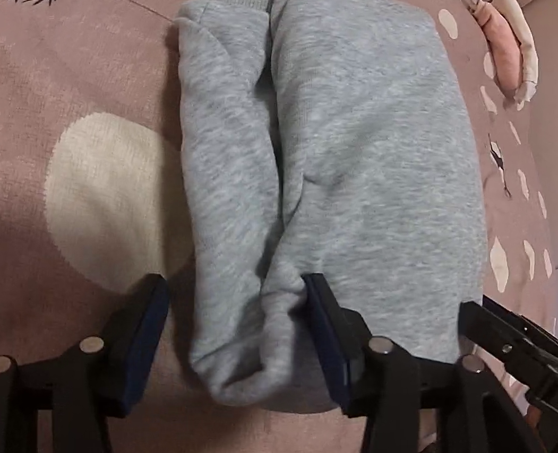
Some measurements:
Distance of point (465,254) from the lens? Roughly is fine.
about 149 millimetres

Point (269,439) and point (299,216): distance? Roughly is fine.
about 115 millimetres

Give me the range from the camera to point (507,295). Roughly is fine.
about 327 millimetres

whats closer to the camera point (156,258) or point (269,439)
point (156,258)

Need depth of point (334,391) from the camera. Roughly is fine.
about 78 millimetres

